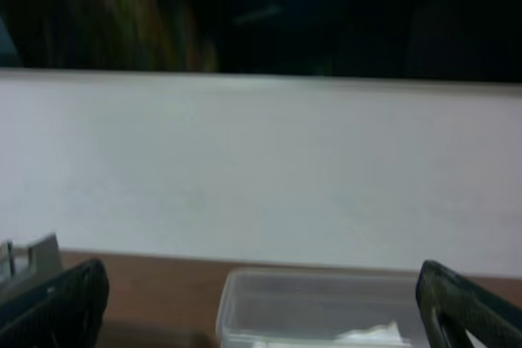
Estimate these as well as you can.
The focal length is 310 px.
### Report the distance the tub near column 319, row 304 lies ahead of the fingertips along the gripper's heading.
About 23.1 cm along the axis.

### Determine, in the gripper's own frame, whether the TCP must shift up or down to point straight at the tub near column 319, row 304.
The gripper should go down.

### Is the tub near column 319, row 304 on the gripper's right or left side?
Right.

